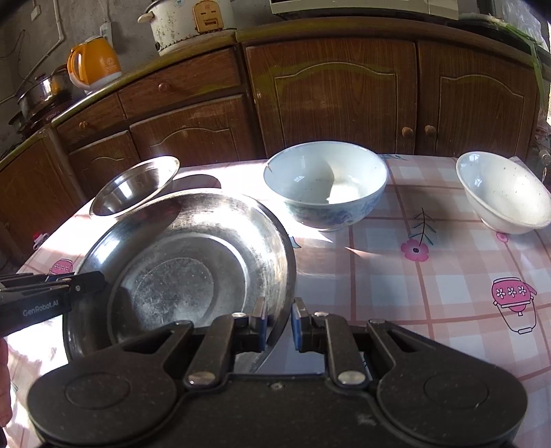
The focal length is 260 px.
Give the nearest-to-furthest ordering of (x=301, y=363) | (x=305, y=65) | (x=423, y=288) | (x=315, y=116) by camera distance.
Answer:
1. (x=301, y=363)
2. (x=423, y=288)
3. (x=305, y=65)
4. (x=315, y=116)

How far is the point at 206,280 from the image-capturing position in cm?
19.0

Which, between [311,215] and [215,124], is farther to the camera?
[215,124]

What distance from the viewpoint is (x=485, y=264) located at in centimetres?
20.6

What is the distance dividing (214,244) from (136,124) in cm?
62.8

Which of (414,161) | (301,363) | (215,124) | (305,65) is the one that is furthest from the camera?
(215,124)

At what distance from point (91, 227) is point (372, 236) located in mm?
455

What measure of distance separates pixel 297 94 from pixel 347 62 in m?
0.135

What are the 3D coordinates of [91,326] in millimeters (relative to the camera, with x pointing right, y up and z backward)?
(-145, -66, -156)

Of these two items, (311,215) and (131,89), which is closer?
(311,215)

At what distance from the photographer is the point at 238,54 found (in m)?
0.460

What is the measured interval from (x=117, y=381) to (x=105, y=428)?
0.055 ft

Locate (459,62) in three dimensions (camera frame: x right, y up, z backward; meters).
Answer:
(0.401, 0.392, -0.345)

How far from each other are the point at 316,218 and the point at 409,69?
0.459 meters

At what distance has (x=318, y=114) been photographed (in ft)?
1.713

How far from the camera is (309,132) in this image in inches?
21.93

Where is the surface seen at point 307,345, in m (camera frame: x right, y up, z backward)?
(0.013, -0.041, -0.097)

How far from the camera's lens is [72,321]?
0.474 ft

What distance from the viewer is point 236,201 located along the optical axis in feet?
0.677

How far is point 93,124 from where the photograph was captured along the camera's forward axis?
2.006 feet

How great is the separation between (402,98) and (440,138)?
14.0 centimetres

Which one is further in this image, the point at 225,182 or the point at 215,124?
the point at 215,124

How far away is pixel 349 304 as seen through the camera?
21.1 centimetres
